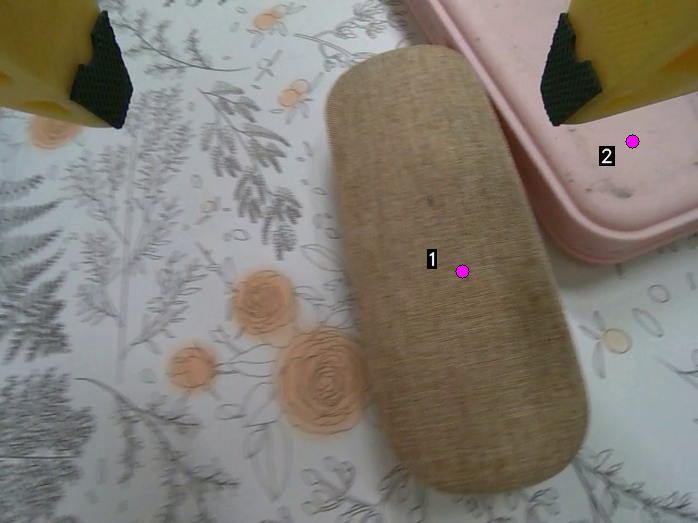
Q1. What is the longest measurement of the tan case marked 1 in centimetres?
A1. The overall length of the tan case marked 1 works out to 15.6 centimeters.

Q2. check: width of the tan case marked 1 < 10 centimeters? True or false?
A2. True.

